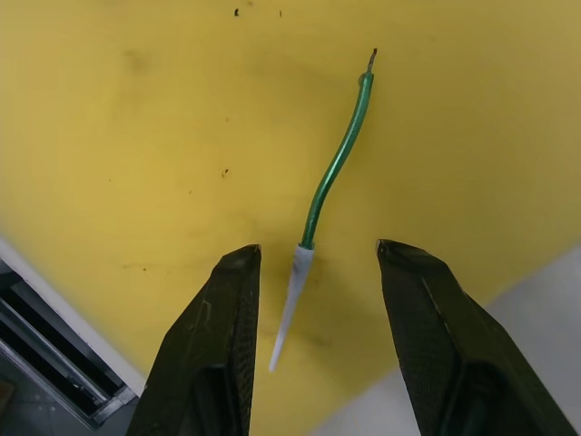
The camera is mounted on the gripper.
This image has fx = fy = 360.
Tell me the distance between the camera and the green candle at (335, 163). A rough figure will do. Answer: 95 millimeters
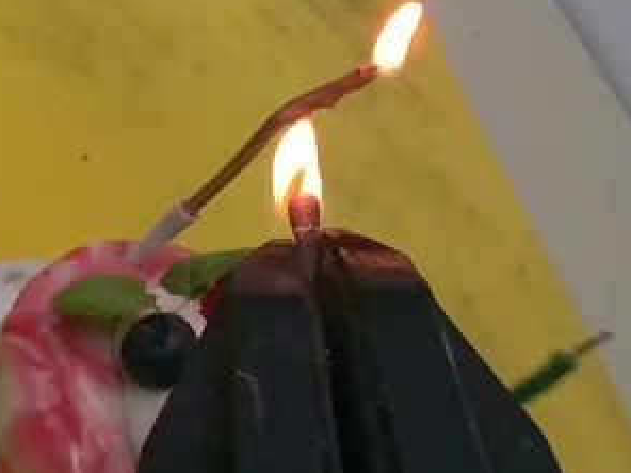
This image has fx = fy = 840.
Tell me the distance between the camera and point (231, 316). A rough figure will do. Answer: 78 millimeters
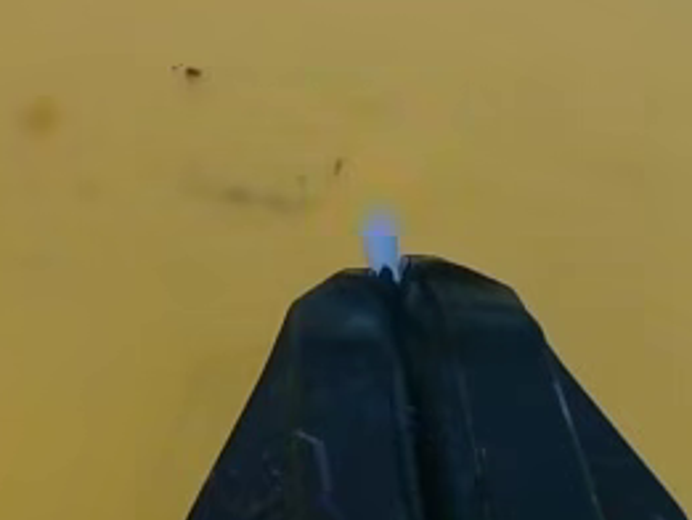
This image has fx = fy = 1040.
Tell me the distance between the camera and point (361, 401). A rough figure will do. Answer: 72 millimeters
